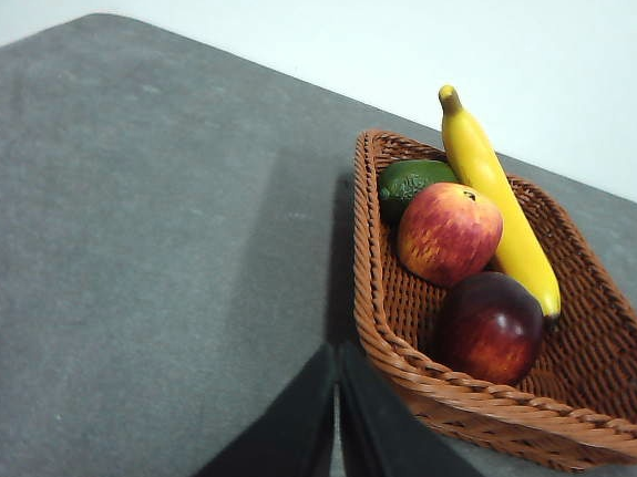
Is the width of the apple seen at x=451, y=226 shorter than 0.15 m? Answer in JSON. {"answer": true}
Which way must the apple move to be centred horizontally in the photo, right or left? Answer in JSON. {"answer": "left"}
